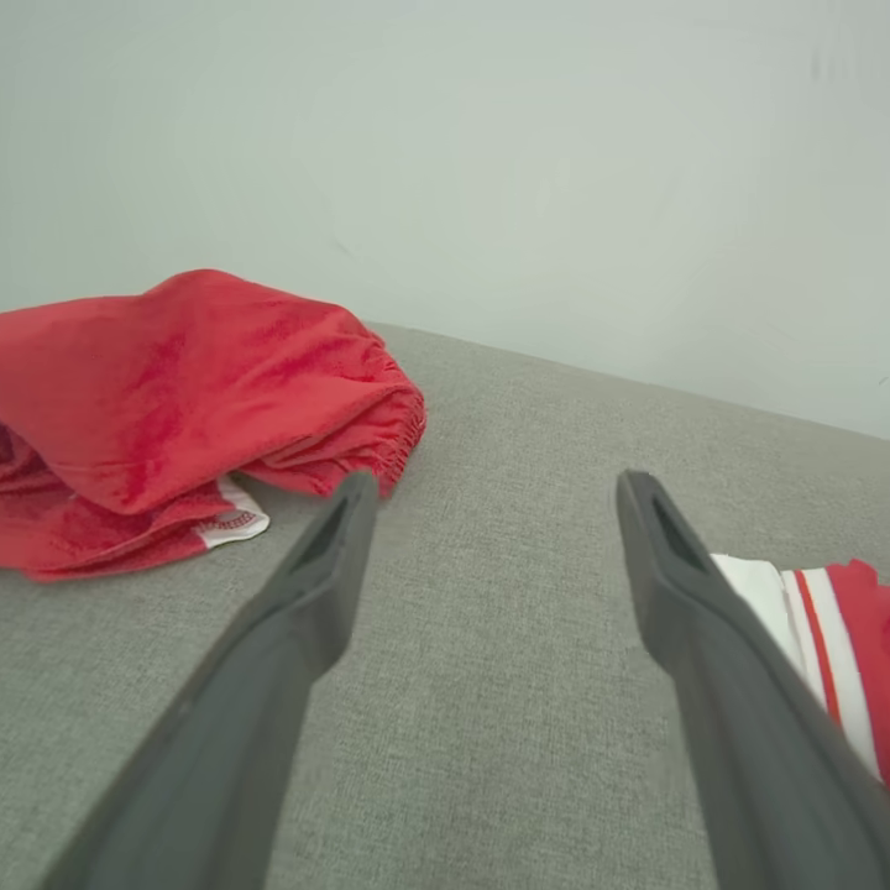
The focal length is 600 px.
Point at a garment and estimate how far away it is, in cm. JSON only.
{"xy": [31, 434], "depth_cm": 20.4}
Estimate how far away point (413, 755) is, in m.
0.19
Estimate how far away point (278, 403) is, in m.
0.24
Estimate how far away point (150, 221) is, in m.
0.60
